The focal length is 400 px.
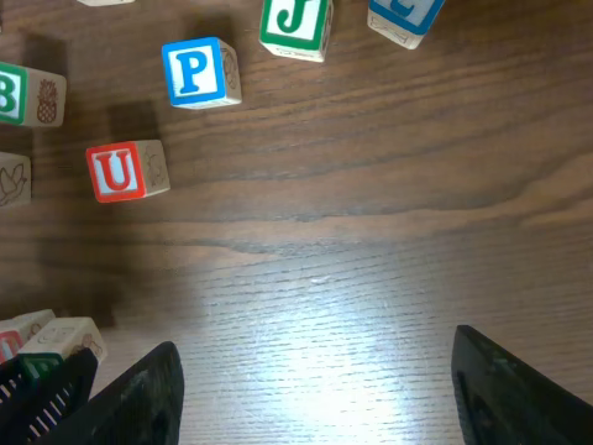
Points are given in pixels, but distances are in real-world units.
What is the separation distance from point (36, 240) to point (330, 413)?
22.6 centimetres

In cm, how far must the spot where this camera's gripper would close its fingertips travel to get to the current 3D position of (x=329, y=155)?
15.2

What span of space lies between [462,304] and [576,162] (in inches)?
3.88

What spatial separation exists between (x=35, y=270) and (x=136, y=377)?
247 mm

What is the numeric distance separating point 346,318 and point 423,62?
0.501 feet

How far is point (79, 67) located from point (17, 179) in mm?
79

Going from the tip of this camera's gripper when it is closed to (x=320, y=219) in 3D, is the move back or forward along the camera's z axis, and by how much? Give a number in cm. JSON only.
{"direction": "forward", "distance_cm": 14.1}

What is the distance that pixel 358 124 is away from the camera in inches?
8.71

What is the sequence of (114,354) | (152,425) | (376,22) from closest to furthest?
(152,425) → (376,22) → (114,354)

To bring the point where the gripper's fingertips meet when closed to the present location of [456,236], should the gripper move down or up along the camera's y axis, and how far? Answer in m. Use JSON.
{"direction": "up", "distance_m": 0.026}

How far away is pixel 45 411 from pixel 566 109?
0.986 feet

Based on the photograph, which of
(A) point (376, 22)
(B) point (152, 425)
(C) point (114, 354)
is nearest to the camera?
(B) point (152, 425)

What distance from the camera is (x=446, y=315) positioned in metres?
0.236

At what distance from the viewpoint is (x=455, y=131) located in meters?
0.214

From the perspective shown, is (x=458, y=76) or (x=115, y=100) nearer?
(x=458, y=76)

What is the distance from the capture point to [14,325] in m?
0.256

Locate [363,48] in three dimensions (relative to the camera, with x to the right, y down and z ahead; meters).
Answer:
(0.036, -0.093, 0.213)

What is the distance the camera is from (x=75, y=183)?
255mm

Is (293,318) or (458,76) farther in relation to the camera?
(293,318)

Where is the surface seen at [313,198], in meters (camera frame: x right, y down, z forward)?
(0.010, -0.014, 0.234)

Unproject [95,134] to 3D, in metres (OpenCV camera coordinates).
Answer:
(-0.122, -0.054, 0.246)

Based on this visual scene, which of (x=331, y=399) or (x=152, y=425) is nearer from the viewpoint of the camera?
(x=152, y=425)

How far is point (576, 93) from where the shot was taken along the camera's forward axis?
202 millimetres

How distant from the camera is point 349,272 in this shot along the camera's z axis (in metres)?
0.240

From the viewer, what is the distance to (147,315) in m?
0.268

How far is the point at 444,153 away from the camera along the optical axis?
218 mm

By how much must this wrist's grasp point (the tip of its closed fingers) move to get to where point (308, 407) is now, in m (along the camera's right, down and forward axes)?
(0.006, 0.087, 0.169)
